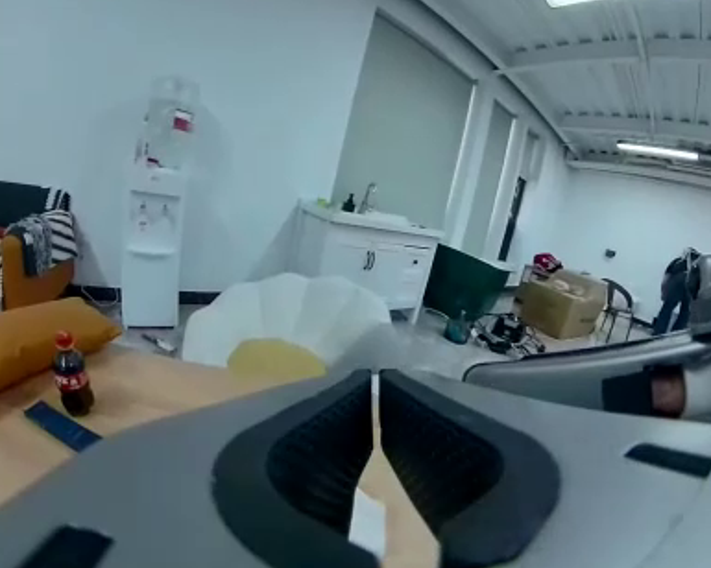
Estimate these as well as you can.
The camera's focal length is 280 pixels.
Input: Determine whether the spot at x=385, y=200 is positioned farther from the camera than the spot at x=590, y=131. Reply YES or NO.
Output: NO
Input: distance the spot at x=590, y=131 and the spot at x=567, y=59
Give it in feet. Roughly is fine. Digits only.
Output: 6
Input: What's the straight distance from the spot at x=385, y=200 over to the spot at x=344, y=21 (feet)? Roughly is fine. Digits only.
Output: 5
Input: How far does the spot at x=567, y=59 lie from the point of view of this shot (feet)? Roughly is fine. Digits only.
Output: 5
